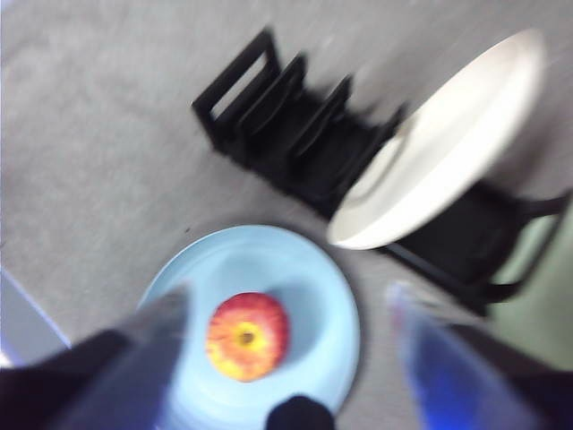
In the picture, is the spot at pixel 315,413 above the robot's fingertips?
no
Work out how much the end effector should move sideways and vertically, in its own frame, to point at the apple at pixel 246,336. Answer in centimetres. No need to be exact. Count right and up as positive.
(-4, -13)
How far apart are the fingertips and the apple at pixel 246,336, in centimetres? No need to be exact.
19
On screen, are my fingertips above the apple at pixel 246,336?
yes
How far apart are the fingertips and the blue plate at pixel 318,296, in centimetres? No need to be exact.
25
